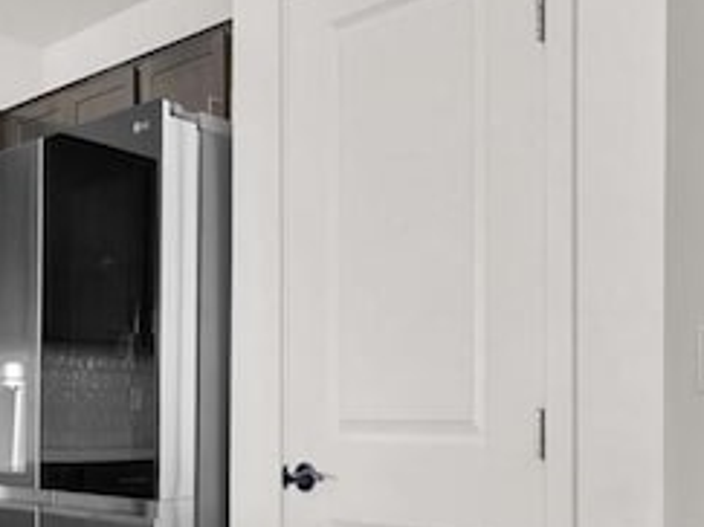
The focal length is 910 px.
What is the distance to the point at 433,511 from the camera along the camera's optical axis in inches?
70.8

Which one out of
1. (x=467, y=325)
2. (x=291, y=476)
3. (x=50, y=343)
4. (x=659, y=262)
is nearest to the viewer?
(x=659, y=262)

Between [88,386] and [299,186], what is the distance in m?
0.78

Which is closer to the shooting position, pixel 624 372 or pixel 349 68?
pixel 624 372

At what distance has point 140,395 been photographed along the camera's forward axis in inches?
90.4

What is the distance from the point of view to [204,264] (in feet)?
7.68

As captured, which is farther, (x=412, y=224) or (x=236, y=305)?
(x=236, y=305)

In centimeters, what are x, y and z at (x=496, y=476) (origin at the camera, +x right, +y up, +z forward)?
(28, -41, 169)

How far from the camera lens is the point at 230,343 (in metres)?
2.35

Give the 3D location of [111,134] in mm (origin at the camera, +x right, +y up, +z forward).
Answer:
(-581, 305, 2488)

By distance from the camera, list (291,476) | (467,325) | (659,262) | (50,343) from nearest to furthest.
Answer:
(659,262)
(467,325)
(291,476)
(50,343)

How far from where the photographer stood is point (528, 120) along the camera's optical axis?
1.74m

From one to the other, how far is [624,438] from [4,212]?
1.95 meters

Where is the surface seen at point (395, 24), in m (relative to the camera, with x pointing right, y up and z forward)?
(0.10, 0.49, 2.03)

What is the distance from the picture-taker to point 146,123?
7.85 feet

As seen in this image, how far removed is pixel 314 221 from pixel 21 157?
993mm

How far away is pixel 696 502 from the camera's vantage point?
1.52 m

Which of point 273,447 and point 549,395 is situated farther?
point 273,447

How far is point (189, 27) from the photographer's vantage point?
405cm

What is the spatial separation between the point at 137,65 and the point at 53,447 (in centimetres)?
177

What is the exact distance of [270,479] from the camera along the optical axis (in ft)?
7.10

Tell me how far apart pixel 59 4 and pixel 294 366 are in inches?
106

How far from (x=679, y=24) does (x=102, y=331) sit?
1.58 meters
